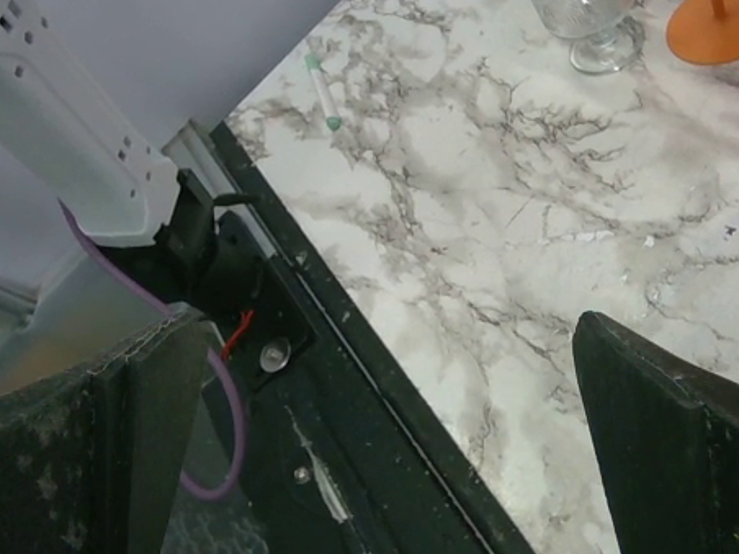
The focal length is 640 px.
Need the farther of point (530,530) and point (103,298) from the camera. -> point (103,298)
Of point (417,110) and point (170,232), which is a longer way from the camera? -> point (417,110)
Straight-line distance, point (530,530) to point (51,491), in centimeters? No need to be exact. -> 32
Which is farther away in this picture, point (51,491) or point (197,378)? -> point (197,378)
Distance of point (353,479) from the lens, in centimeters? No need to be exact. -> 44
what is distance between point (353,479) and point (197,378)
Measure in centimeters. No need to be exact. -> 31
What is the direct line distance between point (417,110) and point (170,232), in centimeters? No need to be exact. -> 24
